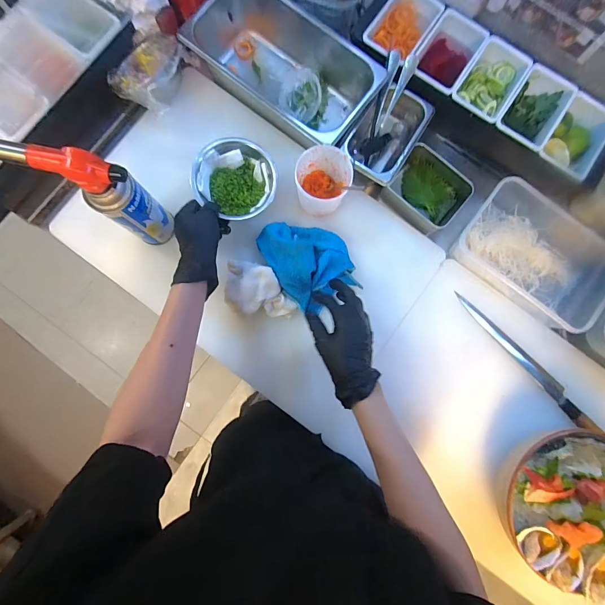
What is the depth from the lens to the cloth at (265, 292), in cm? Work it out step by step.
Edge pixels: (228, 301), (293, 301)
Actual size across the view: about 10.7 cm
Size in the image = 293 - 228 = 65 px
Focal length: about 340 px
Depth = focal length * actual size / size in the image = 340 * 10.7 / 65 = 56.0 cm
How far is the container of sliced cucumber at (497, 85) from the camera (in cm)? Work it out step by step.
Edge pixels: (510, 45), (469, 111)
Actual size across the view: about 13.8 cm
Size in the image = sqrt((510 - 469)^2 + (111 - 45)^2) = 78 px
Depth = focal length * actual size / size in the image = 340 * 13.8 / 78 = 60.2 cm
